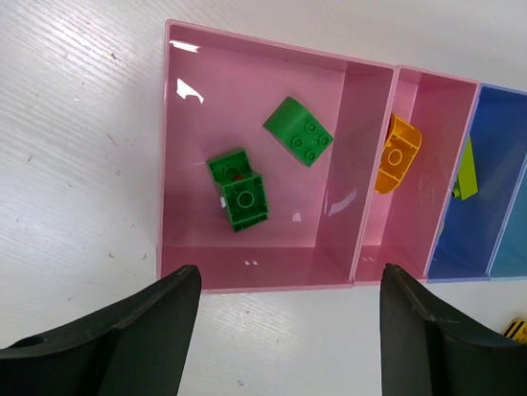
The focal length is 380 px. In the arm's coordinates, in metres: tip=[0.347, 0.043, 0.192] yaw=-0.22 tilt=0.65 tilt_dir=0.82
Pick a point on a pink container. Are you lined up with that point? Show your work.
Pink container: at (228, 81)
Spot straight below the gripper: (205, 186)
Offset right in the picture ≈ 0.022 m
Offset up in the picture ≈ 0.080 m
Picture right, in the arm's axes = (cos(yaw), sin(yaw)) = (cos(-0.22), sin(-0.22)) = (0.976, -0.218)
Picture up, in the arm's axes = (-sin(yaw), cos(yaw)) = (0.218, 0.976)
Move = offset right × picture right + offset up × picture up = 0.022 × (0.976, -0.218) + 0.080 × (0.218, 0.976) = (0.039, 0.073) m
Target = tip + move = (0.347, 0.043) + (0.039, 0.073) = (0.386, 0.116) m
Distance to move = √(0.039² + 0.073²) = 0.083 m
Lined up (within 0.02 m)? 0.083 ≥ 0.02, so no
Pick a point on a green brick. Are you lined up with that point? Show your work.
Green brick: at (294, 127)
Spot straight below the gripper: (205, 186)
Offset right in the picture ≈ 0.068 m
Offset up in the picture ≈ 0.046 m
Picture right, in the arm's axes = (cos(yaw), sin(yaw)) = (cos(-0.22), sin(-0.22)) = (0.976, -0.218)
Picture up, in the arm's axes = (-sin(yaw), cos(yaw)) = (0.218, 0.976)
Move = offset right × picture right + offset up × picture up = 0.068 × (0.976, -0.218) + 0.046 × (0.218, 0.976) = (0.076, 0.030) m
Target = tip + move = (0.347, 0.043) + (0.076, 0.030) = (0.423, 0.073) m
Distance to move = √(0.076² + 0.030²) = 0.082 m
Lined up (within 0.02 m)? 0.082 ≥ 0.02, so no
